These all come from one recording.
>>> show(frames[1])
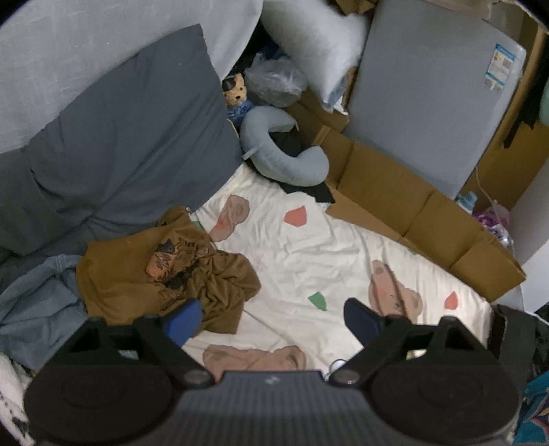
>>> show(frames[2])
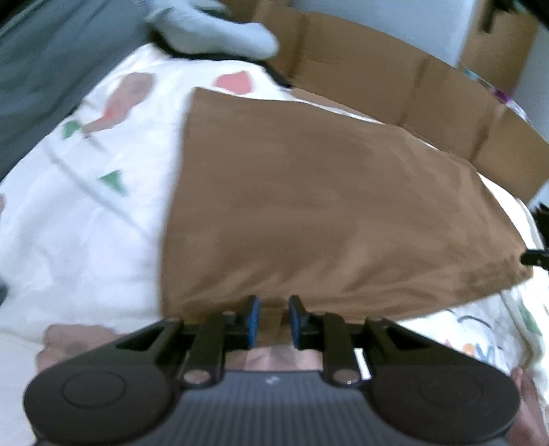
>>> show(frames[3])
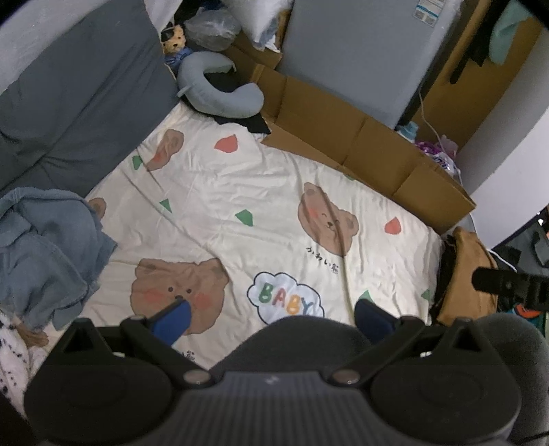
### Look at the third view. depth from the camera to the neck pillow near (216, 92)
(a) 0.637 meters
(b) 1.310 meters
a

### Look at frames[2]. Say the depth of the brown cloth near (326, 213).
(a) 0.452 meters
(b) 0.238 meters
b

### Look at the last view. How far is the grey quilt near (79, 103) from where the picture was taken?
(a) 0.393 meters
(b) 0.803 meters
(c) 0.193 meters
a

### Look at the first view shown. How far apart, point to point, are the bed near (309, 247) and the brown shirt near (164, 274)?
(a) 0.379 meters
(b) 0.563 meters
a

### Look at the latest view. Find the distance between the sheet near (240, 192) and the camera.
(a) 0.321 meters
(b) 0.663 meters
b

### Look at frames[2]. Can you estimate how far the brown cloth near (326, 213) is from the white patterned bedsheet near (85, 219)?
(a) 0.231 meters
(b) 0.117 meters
a

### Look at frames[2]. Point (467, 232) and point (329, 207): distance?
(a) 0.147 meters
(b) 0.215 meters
b

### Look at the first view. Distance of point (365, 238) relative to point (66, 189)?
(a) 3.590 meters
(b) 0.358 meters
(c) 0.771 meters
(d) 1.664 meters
c

